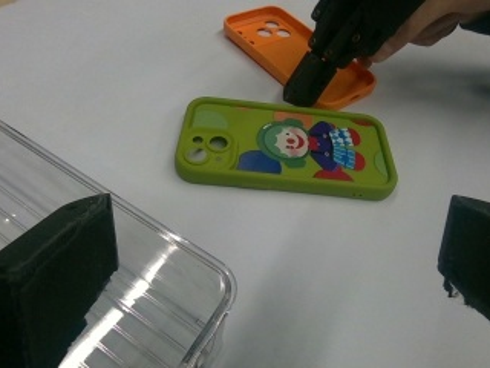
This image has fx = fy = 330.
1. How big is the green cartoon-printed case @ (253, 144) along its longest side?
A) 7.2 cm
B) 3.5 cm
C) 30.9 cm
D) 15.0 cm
D)
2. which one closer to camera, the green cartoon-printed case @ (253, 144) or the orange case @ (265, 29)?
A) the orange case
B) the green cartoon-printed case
B)
